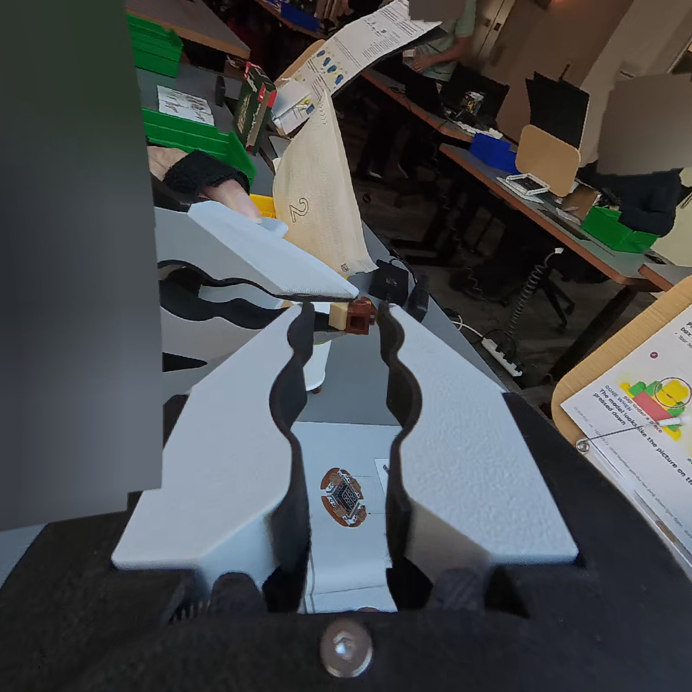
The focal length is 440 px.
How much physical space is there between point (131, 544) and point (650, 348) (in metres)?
0.511

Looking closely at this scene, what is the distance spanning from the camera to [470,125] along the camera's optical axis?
2.588 metres

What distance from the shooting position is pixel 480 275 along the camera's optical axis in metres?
2.516

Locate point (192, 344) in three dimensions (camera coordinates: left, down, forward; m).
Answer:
(0.062, -0.001, 0.178)

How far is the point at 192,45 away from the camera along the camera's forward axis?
1677 mm

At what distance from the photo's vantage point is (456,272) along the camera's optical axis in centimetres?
281.0

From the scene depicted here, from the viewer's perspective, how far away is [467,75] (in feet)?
10.413

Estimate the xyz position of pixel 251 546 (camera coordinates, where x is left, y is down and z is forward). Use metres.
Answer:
(0.015, 0.032, 0.069)

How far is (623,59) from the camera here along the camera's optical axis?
429.0 cm

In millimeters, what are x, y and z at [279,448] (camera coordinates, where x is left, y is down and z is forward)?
(12, 19, 82)

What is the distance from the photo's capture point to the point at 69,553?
2.56 inches

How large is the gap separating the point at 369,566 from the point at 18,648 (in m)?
0.401

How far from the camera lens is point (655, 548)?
64 millimetres

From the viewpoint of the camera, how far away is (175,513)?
2.77 inches

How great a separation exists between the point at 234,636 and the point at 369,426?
51.9 centimetres
